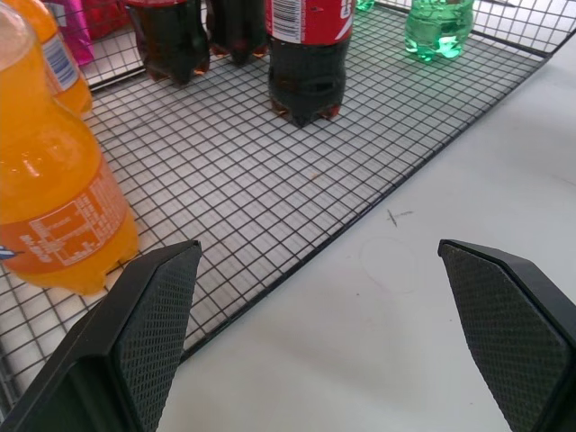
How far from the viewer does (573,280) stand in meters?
0.192

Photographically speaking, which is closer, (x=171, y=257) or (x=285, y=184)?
(x=171, y=257)

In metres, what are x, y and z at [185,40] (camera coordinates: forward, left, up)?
(0.288, 0.082, 0.145)

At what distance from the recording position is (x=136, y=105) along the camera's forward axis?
1.005ft

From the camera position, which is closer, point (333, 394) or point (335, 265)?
point (333, 394)

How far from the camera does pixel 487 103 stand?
30.5 centimetres

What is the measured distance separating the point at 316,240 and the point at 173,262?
0.447ft

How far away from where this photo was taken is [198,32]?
0.294 m

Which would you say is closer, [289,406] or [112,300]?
[112,300]

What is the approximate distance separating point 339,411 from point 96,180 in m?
0.148

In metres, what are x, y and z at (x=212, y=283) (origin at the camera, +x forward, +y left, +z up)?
(0.195, 0.040, -0.036)

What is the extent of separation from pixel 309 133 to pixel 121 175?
5.62 inches

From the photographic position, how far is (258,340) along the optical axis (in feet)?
0.571

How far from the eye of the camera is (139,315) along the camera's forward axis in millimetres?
66

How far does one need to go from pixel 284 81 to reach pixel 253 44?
106mm

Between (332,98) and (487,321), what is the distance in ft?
0.721

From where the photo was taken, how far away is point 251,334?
0.176m

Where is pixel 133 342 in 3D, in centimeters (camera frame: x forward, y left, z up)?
(6.3, 2.7, -2.2)

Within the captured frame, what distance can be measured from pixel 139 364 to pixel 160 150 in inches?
8.95

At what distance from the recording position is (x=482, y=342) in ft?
0.273

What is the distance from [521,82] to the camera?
1.044 feet

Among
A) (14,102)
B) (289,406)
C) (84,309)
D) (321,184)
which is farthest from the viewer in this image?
(321,184)

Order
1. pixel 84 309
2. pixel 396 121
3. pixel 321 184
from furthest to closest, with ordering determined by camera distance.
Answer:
pixel 396 121, pixel 321 184, pixel 84 309
